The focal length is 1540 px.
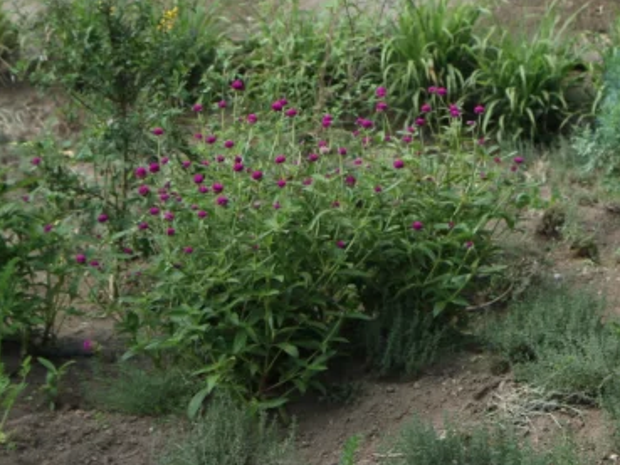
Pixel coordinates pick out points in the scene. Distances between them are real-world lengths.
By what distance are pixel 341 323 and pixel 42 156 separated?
105 cm

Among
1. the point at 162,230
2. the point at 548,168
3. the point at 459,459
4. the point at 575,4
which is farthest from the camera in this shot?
the point at 575,4

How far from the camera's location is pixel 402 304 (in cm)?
439

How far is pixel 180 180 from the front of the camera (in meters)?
4.35

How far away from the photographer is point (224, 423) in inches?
152

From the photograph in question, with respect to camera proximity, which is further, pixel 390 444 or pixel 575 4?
pixel 575 4

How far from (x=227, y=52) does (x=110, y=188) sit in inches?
68.0

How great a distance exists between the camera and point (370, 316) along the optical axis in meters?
4.18

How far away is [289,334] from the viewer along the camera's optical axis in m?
4.15

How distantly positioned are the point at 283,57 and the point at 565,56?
115 centimetres

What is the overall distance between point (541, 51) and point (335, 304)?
2406 mm

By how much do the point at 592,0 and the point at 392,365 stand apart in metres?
3.09

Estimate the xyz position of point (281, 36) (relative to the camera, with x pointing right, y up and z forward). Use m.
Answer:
(-0.12, 0.80, 6.34)

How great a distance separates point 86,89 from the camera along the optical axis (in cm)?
468

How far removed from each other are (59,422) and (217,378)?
1.53 ft

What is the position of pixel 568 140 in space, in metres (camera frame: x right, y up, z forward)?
(1.02, 0.36, 6.07)

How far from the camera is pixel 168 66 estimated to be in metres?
4.76

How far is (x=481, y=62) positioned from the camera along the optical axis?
6181 millimetres

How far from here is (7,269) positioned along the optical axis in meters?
4.17

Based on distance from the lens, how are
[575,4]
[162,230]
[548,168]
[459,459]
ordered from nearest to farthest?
[459,459] → [162,230] → [548,168] → [575,4]

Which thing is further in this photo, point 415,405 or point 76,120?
point 76,120

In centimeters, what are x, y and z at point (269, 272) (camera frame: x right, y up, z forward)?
(-10, -10, 400)

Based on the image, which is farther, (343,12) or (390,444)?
(343,12)
